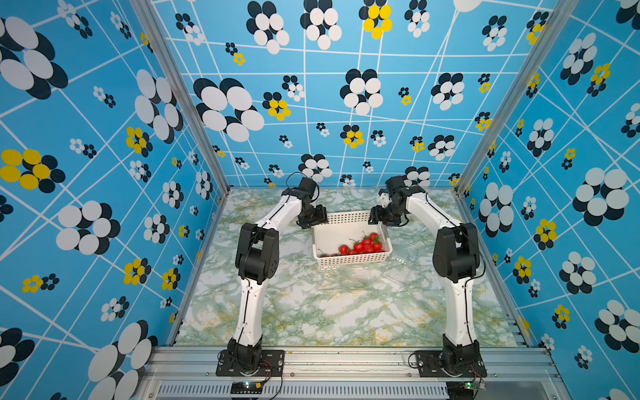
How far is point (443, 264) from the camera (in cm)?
60.5
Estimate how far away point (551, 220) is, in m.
0.760
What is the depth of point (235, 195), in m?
1.204
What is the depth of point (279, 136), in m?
1.053
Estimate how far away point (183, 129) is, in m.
0.925
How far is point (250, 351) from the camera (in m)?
0.641
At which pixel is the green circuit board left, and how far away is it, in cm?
(247, 387), 73.6 cm
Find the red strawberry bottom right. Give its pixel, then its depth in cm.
(377, 247), 98.5 cm
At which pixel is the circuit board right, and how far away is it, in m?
(457, 389), 0.715 m
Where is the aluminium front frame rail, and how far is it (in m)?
(170, 373), 0.739 m
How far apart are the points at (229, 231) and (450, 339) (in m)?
0.900
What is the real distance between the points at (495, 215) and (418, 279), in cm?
43.5
